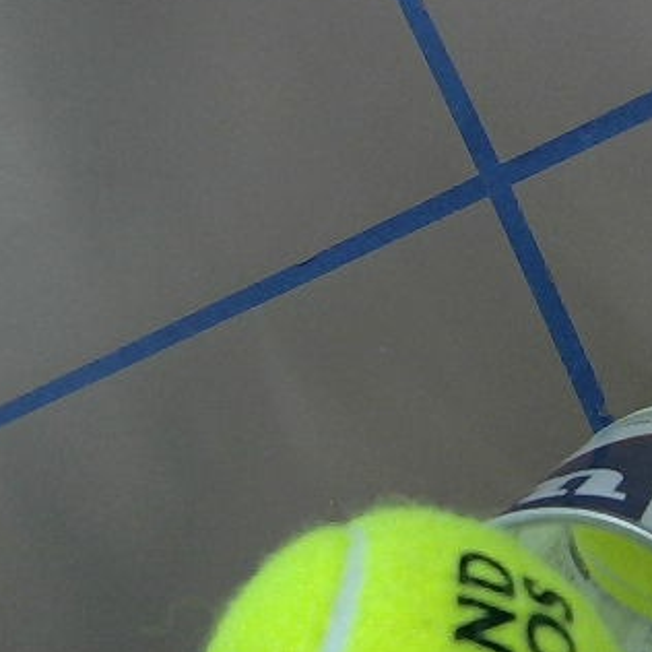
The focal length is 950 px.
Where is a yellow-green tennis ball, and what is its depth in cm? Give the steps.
Pixel: (405, 607)
Endpoints: (227, 608), (591, 608)
Apparent size = 591 - 227 = 364 px
True size ~ 5.1 cm
Distance from the camera = focal length * true size / apparent size = 950 * 5.1 / 364 = 13.3 cm
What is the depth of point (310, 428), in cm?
43.2
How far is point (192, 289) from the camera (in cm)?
46.0
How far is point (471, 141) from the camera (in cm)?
40.7
